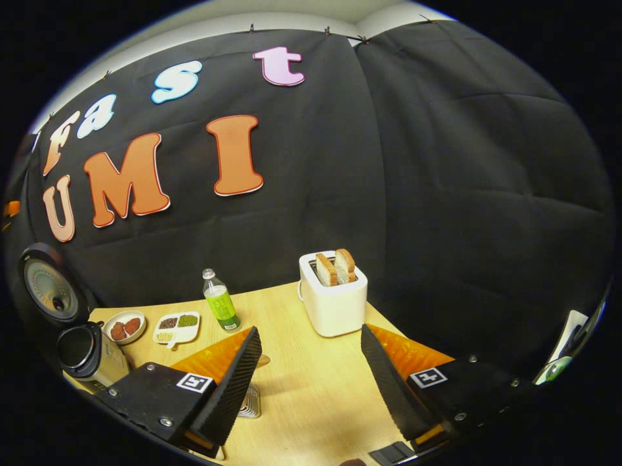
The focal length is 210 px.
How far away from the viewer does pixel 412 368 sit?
0.238 feet

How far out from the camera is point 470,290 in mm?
508

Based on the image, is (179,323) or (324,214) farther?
(324,214)

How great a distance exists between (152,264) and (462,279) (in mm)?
1082

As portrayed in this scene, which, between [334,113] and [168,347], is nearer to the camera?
[168,347]

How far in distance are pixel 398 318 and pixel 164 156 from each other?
1182 mm

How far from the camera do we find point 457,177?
0.506 m

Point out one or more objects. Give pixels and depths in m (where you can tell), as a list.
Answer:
- rice cooker [84, 353]
- green bottle [221, 300]: 0.450 m
- metal mesh holder [250, 401]
- white toaster [334, 298]: 0.386 m
- table [304, 382]: 0.300 m
- round dish [124, 327]

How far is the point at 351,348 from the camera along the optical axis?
38.2cm

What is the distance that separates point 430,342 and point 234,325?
0.767m

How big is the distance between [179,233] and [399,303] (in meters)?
0.929

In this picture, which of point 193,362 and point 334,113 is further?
point 334,113

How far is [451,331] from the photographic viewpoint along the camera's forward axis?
56.2 centimetres

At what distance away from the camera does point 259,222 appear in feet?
2.280

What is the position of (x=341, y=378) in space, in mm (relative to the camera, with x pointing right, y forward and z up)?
(62, 302, -315)

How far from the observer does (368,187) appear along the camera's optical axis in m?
0.780

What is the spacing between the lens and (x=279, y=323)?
50.8 cm

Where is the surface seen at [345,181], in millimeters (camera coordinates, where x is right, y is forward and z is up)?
(130, 747, 219)
